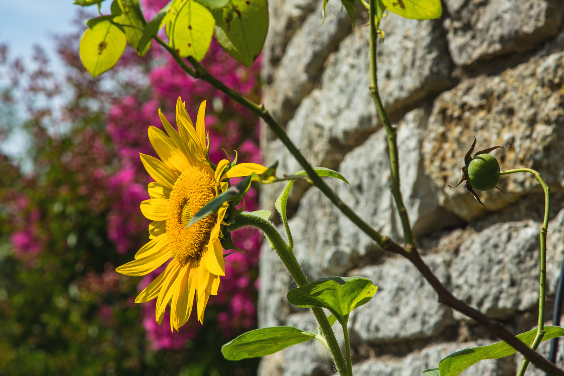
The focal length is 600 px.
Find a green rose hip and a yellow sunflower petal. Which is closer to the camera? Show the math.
Green rose hip: pixel (480, 171), depth ≈ 31.1 cm
Yellow sunflower petal: pixel (183, 298), depth ≈ 35.9 cm
Comparison: 31.1 < 35.9
Answer: green rose hip
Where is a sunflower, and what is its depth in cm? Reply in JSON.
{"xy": [175, 214], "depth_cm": 36.0}
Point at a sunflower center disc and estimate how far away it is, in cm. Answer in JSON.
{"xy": [184, 210], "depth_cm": 35.6}
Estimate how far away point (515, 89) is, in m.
0.539
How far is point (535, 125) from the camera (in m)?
0.513
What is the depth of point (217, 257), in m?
0.325
